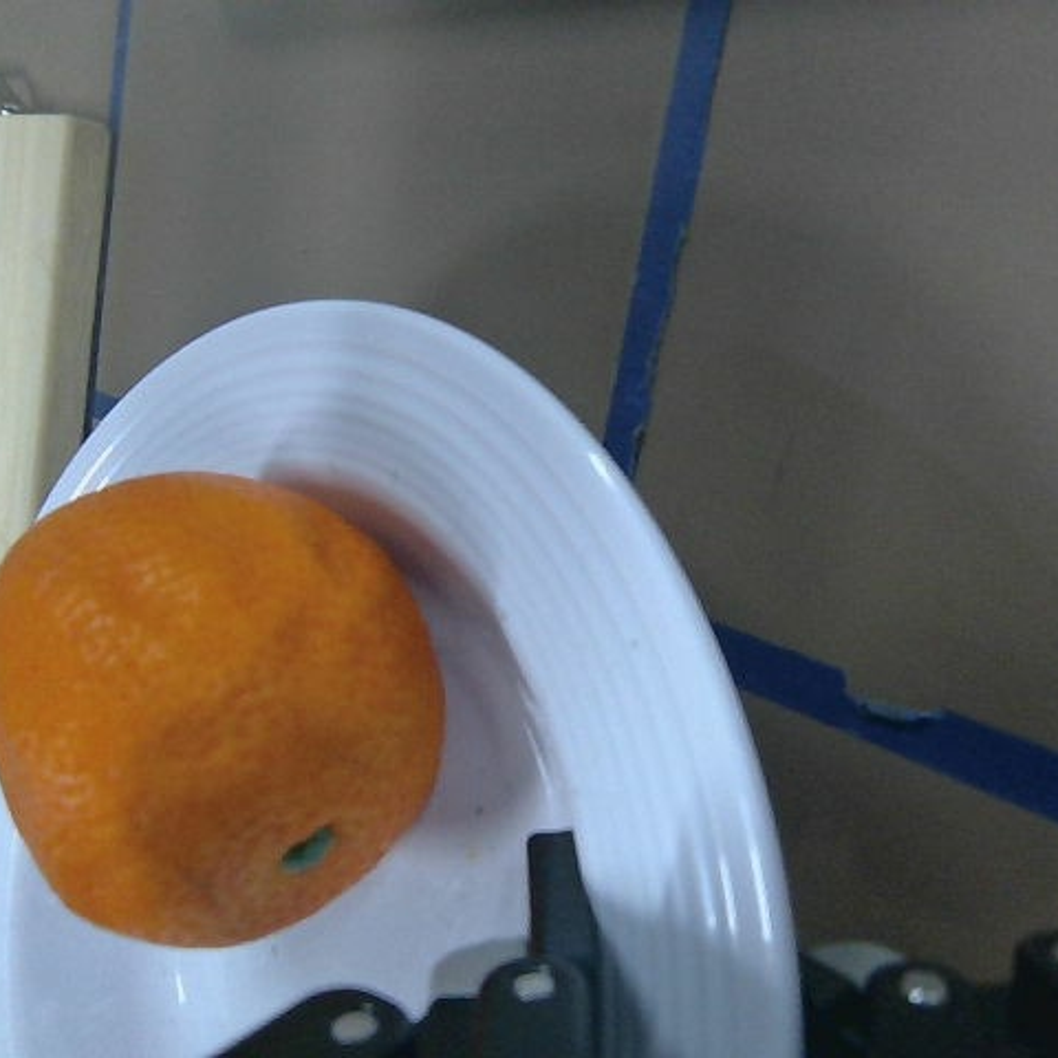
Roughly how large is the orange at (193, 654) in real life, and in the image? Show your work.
True span: about 7.5 cm
Opposite edges: (128, 481), (294, 920)
Span in the image = sqrt((294 - 128)^2 + (920 - 481)^2) = 469 px
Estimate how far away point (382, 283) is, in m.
0.246
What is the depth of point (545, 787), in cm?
16.4
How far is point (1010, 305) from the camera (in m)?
0.147
